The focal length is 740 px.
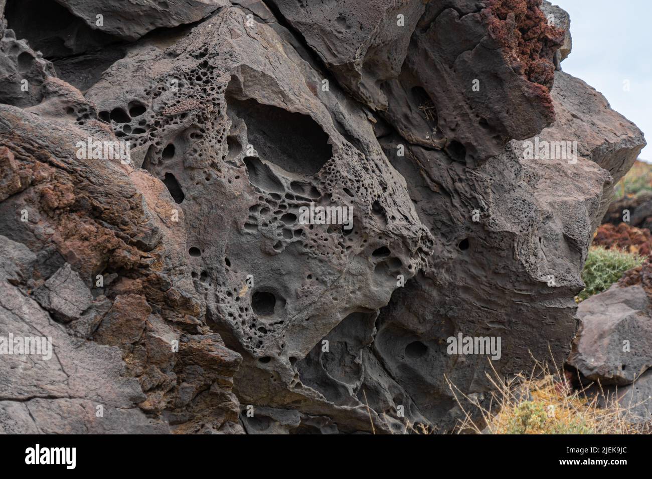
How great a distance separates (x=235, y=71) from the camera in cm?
549

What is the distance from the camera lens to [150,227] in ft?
14.6

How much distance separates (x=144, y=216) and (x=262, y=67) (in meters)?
1.80

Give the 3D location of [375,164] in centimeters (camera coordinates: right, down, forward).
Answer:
(43, -64, 639)

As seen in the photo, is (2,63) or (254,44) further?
(254,44)

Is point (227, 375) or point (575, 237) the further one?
point (575, 237)

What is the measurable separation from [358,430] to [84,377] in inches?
127

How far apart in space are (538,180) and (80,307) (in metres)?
5.84

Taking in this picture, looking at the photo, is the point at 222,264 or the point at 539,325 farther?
the point at 539,325

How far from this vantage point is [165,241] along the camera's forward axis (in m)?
4.63

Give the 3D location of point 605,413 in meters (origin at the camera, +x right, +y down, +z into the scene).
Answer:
(2.92, 1.82, 7.79)

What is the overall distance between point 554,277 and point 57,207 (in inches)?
202

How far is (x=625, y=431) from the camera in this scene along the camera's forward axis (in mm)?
6883

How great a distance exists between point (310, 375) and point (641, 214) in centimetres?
1368

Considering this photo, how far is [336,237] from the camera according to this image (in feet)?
18.8

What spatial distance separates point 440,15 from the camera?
6.86 m

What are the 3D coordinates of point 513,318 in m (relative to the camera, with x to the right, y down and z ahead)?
(1.92, 0.81, 7.62)

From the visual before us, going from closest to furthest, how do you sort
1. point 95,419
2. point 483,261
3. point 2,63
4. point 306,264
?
point 95,419 → point 2,63 → point 306,264 → point 483,261

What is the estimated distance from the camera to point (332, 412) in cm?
636

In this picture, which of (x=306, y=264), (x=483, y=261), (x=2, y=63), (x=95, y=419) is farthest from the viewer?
(x=483, y=261)

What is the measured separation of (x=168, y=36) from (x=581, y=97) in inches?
255

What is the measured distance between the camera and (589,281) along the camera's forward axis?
42.8 feet

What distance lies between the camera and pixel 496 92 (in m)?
6.89
